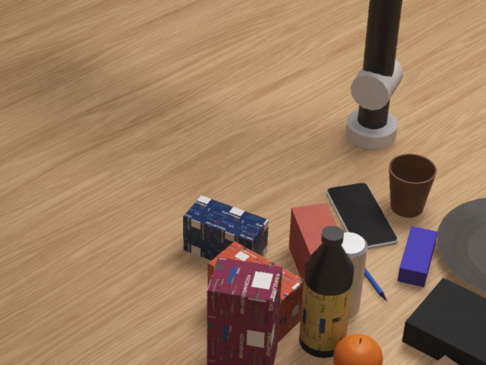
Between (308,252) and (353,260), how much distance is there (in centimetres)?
9.7

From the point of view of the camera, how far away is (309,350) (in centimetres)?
160.9

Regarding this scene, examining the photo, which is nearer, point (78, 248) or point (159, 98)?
point (78, 248)

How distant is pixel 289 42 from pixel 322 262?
850 mm

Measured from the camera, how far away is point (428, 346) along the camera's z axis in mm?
1605

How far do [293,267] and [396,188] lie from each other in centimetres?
22.1

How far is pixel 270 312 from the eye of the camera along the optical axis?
58.06 inches

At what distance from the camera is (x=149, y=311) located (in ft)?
5.487

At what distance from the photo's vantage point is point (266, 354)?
1.528m

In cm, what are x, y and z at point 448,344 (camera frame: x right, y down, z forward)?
(29.3, 23.1, 157.8)

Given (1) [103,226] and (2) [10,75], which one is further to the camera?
(2) [10,75]

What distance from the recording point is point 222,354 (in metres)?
1.547

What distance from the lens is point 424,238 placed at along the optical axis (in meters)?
1.768

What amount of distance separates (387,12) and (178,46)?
55.3 centimetres

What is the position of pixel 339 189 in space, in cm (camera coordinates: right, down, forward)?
(16.4, 1.2, 189.2)

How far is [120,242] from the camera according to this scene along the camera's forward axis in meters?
1.788

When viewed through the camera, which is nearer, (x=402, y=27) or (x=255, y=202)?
(x=255, y=202)

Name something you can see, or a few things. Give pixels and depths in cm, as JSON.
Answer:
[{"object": "cup", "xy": [410, 183], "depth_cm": 179.1}, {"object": "block", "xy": [417, 256], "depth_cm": 173.4}]
